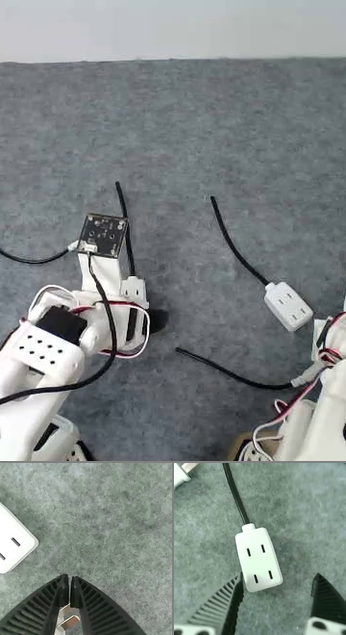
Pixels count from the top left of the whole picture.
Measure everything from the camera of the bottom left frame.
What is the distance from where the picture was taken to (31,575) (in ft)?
0.466

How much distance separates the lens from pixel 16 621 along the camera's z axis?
88 millimetres

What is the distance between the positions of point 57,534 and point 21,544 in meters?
0.029

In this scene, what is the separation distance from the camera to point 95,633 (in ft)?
0.282

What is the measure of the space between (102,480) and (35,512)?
0.173 ft

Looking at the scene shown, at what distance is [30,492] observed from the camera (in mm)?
139

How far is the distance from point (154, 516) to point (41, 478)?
0.086 metres

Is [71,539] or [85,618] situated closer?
[85,618]

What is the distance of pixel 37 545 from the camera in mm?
138

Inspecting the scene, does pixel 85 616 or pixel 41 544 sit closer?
pixel 85 616

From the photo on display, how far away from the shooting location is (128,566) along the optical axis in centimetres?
15.2

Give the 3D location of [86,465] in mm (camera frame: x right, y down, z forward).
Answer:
(0, -59, 143)

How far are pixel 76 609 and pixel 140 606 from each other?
1.91 inches

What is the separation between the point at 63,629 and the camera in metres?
0.134

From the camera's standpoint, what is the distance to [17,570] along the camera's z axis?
0.460ft

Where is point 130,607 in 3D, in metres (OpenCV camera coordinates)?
(0.033, 0.044, 0.154)
